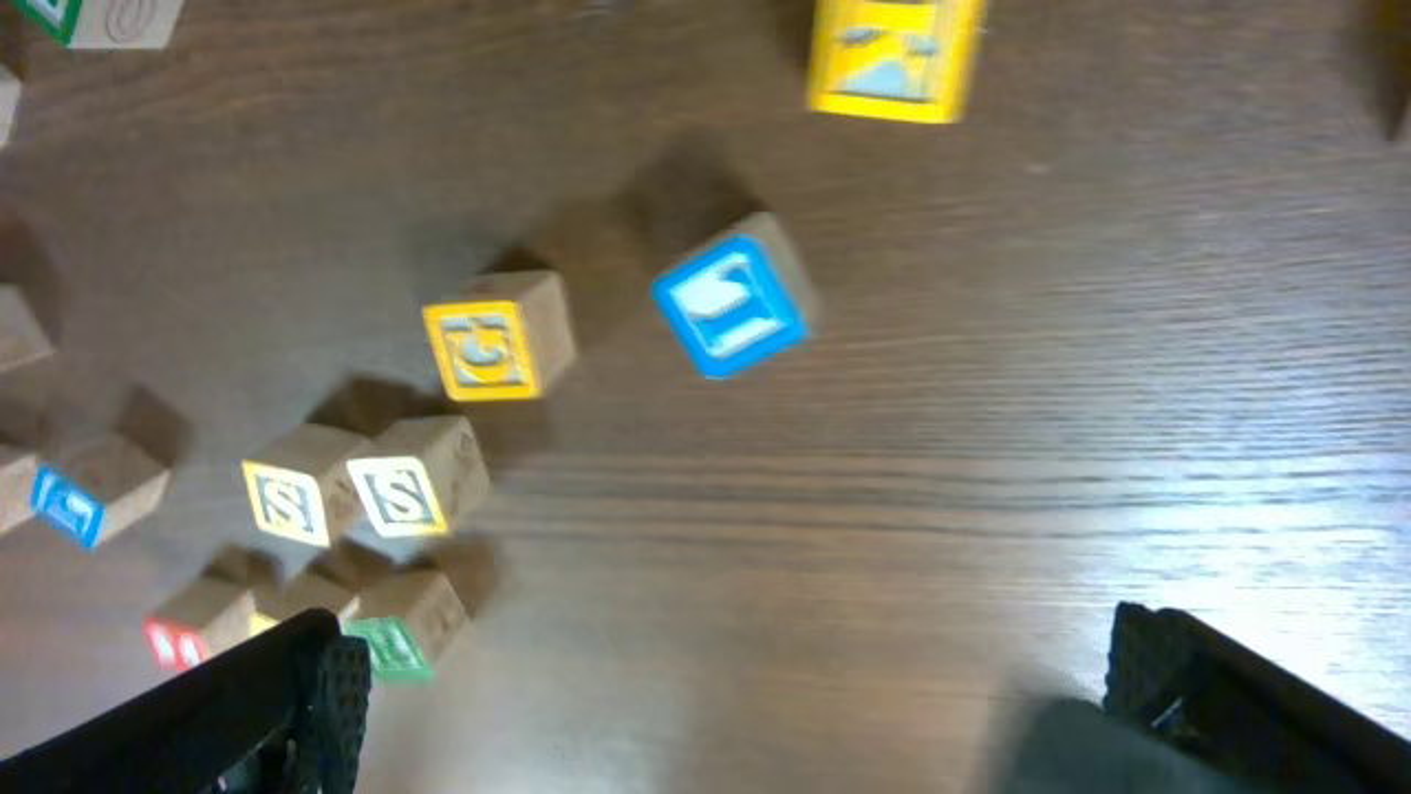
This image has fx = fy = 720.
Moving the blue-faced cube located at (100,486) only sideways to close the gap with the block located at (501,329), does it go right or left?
right

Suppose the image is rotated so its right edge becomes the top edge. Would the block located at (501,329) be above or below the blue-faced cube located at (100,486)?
above

